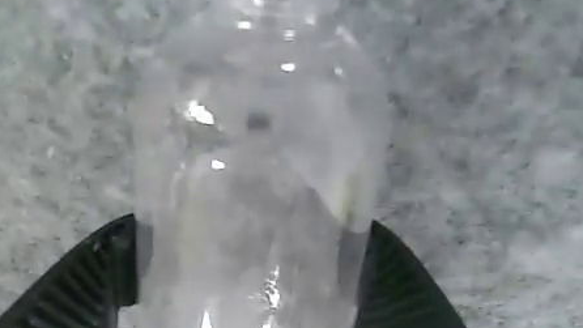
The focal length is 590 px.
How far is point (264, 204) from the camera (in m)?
0.123
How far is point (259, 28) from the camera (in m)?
0.109
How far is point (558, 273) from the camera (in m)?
0.133
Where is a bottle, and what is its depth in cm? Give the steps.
Pixel: (263, 114)
Edges: (136, 179), (381, 179)
Apparent size = 381 - 136 = 245 px
Actual size ≈ 5.1 cm
Depth = focal length × actual size / apparent size = 590 × 5.1 / 245 = 12.3 cm
